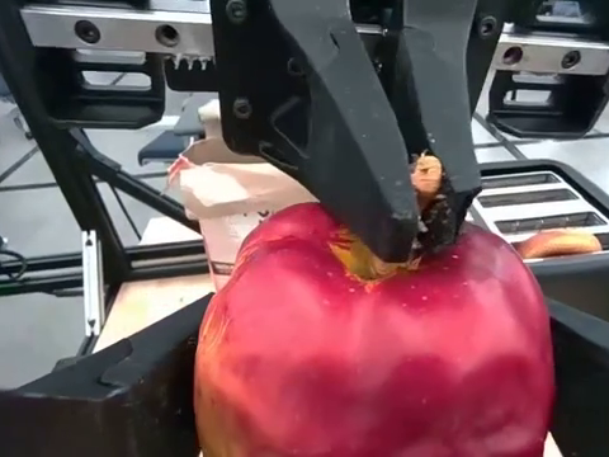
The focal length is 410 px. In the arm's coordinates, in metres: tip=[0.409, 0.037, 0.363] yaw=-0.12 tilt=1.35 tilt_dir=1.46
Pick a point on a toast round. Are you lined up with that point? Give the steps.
Toast round: at (563, 241)
Spot straight below the gripper: (376, 301)
Error right in the picture ≈ 0.230 m
Error up in the picture ≈ 0.289 m
Picture right, in the arm's axes = (cos(yaw), sin(yaw)) = (cos(-0.12), sin(-0.12)) = (0.993, -0.120)
Picture up, in the arm's axes = (-sin(yaw), cos(yaw)) = (0.120, 0.993)
Move = error right × picture right + error up × picture up = 0.230 × (0.993, -0.120) + 0.289 × (0.120, 0.993) = (0.263, 0.259) m
Goal = tip + move = (0.409, 0.037) + (0.263, 0.259) = (0.672, 0.296) m
Distance to move = √(0.263² + 0.259²) = 0.369 m
Lined up (within 0.02 m)? 0.369 ≥ 0.02, so no
